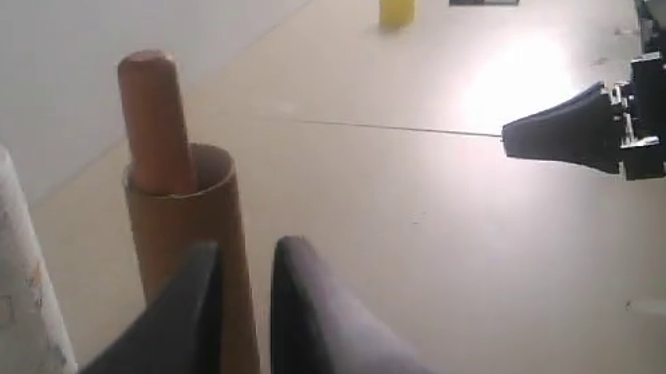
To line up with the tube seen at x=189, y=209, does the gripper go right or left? left
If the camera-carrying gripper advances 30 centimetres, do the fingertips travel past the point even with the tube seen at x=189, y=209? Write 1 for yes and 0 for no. 1
